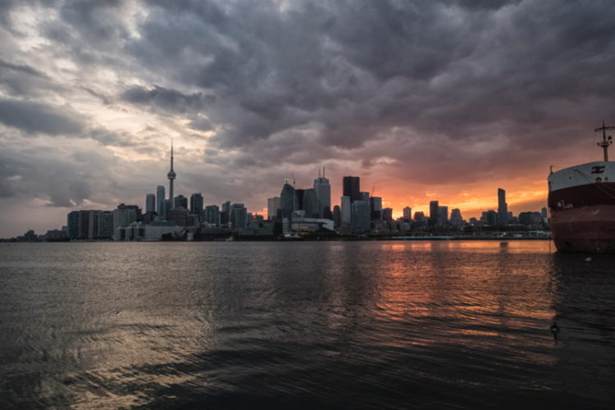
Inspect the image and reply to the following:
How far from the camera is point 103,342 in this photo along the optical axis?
822 inches

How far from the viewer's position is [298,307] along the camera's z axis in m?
30.6

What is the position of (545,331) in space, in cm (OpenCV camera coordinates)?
(1423, 757, 2073)

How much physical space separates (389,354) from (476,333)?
6948 millimetres

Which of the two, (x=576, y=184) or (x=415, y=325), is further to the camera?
(x=576, y=184)

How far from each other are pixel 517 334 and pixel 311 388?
45.1 ft

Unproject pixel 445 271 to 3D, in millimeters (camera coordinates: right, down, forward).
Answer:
(24167, 11689, 60719)

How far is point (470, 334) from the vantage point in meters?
20.4

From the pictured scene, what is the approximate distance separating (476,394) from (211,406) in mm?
9423

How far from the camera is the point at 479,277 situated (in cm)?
5119

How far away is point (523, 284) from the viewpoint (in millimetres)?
43250

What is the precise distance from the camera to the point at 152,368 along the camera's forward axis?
1612cm

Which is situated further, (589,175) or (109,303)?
(589,175)

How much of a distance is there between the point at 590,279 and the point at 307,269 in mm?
43965

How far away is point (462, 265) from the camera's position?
7419 centimetres

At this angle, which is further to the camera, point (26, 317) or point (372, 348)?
point (26, 317)

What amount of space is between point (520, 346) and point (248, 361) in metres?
13.8

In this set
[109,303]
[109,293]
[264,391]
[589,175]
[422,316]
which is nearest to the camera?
[264,391]

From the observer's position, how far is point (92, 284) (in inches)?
1959

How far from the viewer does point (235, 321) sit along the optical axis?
2572cm

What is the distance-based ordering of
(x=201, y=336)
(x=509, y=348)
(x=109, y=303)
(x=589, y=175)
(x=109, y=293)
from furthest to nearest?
(x=589, y=175) → (x=109, y=293) → (x=109, y=303) → (x=201, y=336) → (x=509, y=348)

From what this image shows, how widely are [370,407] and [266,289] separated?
3169cm

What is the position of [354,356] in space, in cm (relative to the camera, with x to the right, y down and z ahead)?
(231, 741, 1700)
